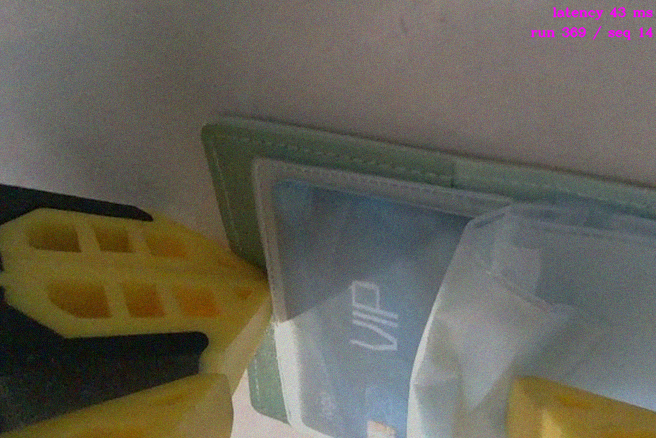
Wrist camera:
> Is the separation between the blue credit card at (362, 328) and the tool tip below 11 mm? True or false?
false
